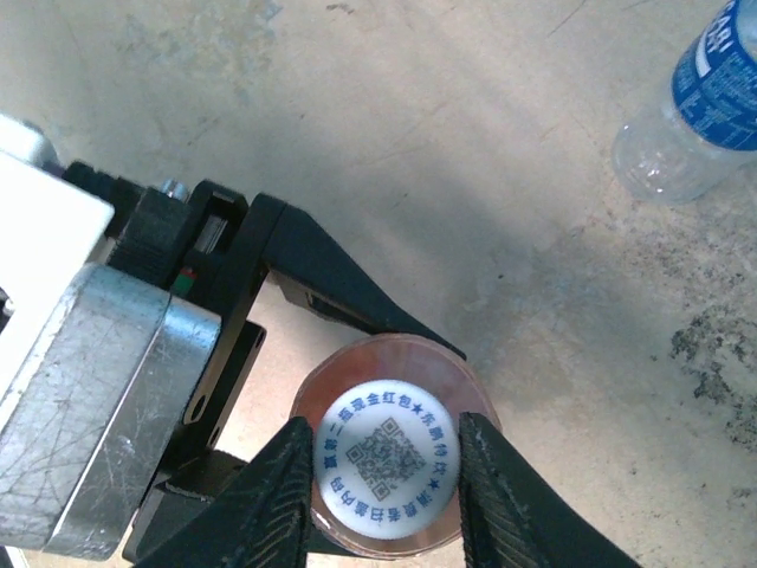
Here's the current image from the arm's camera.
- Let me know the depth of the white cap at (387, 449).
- Approximately 9.2 centimetres
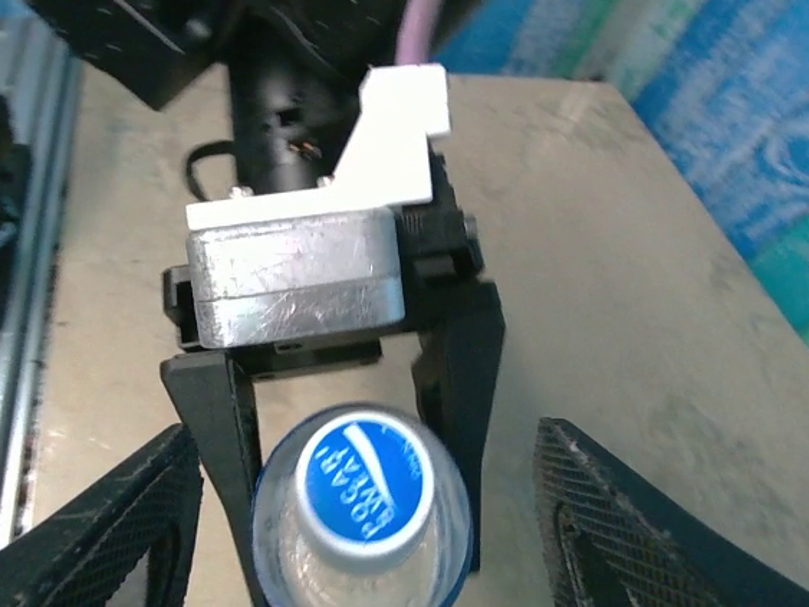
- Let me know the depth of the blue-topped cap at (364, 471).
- Approximately 11.4 centimetres
